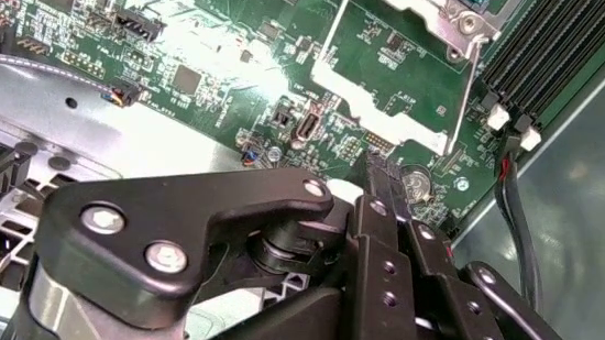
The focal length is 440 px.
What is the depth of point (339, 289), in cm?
9.3
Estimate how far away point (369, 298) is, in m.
0.08
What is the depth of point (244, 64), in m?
0.20
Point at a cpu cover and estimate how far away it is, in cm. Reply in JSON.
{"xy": [429, 10], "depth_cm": 18.1}
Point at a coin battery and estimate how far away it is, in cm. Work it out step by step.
Position in the image: (415, 185)
Opposite edges: (413, 165), (422, 202)
Size in pixels = √((422 − 413)² + (202 − 165)²) = 38 px
Physical size ≈ 2.1 cm
Depth = focal length × physical size ÷ size in pixels = 440 × 2.1 ÷ 38 = 24.3 cm
